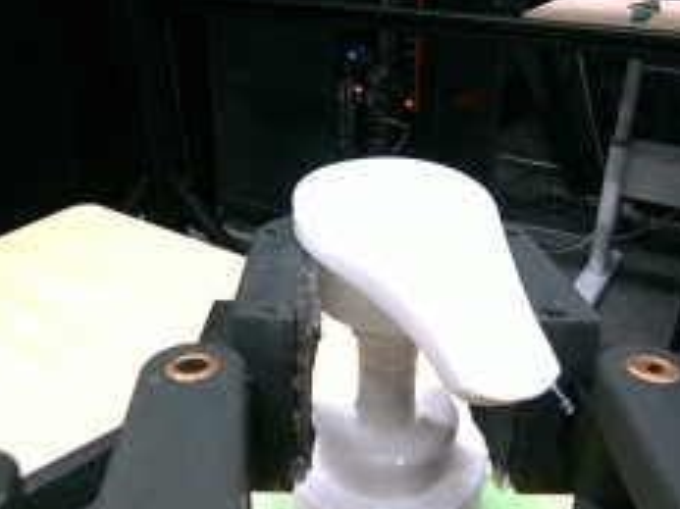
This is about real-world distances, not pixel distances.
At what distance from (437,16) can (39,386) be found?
84.9 cm

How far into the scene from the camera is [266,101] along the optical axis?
1610 mm

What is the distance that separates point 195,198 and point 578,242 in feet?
3.64

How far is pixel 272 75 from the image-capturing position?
1575 mm

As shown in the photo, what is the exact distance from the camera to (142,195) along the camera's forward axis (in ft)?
5.37

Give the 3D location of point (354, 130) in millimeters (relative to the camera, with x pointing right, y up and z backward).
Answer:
(45, 385, -1977)

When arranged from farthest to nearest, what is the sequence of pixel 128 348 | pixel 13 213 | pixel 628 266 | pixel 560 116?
pixel 560 116
pixel 628 266
pixel 13 213
pixel 128 348

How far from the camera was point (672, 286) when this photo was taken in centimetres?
167.4

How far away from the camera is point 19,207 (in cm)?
148.0

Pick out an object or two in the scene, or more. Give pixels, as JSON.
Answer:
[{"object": "collar", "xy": [387, 501]}]

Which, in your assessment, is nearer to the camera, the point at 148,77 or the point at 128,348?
the point at 128,348

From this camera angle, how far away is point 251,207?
176.0 centimetres

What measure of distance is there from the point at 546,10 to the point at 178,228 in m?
1.03

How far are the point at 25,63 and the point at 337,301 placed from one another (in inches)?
60.17

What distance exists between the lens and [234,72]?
157.2 centimetres

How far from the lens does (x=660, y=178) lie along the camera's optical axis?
1508 millimetres

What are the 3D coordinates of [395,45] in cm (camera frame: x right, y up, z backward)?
(18.1, 67.6, -204.3)
